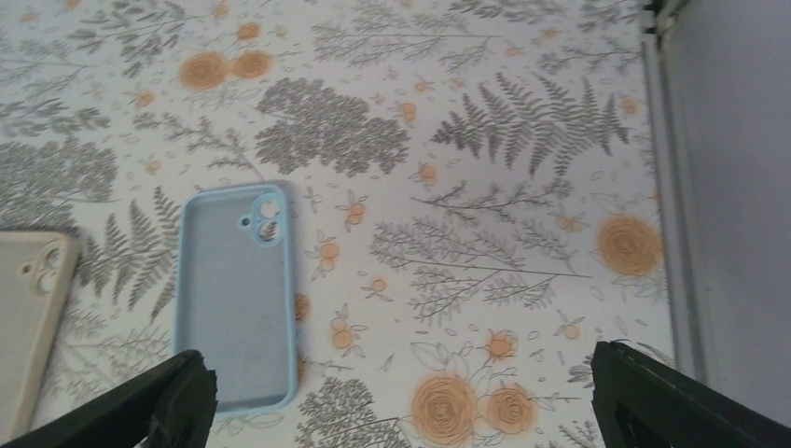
point-to-point distance the light blue empty case at (233, 298)–the beige empty case at (29, 308): 5.4 inches
the light blue empty case at (233, 298) z-depth: 10.6 inches
the light blue empty case at (233, 298) major axis length: 6.1 inches
the light blue empty case at (233, 298) measured width: 3.2 inches
the beige empty case at (29, 308) distance from lens: 10.5 inches
